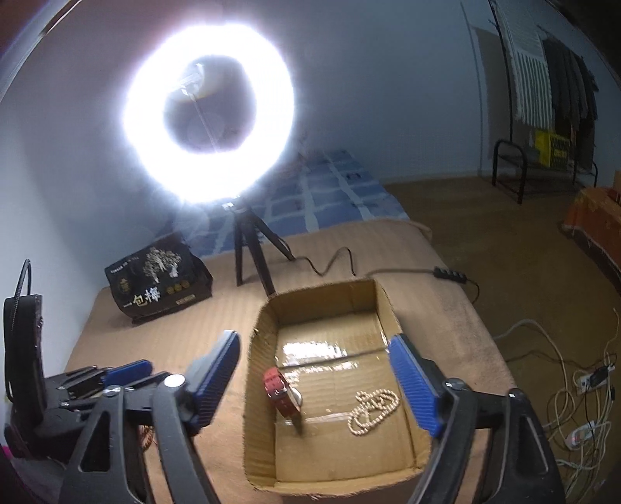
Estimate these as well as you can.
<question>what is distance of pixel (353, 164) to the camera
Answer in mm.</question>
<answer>1079 mm</answer>
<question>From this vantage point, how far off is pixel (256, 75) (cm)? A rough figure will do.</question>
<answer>22 cm</answer>
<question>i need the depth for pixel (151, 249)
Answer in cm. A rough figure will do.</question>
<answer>40 cm</answer>
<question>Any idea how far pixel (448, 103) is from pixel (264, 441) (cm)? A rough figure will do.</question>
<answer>201 cm</answer>
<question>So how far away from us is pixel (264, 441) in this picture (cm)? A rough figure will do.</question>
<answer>21 cm</answer>
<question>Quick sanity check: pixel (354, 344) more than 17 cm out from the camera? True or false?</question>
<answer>true</answer>
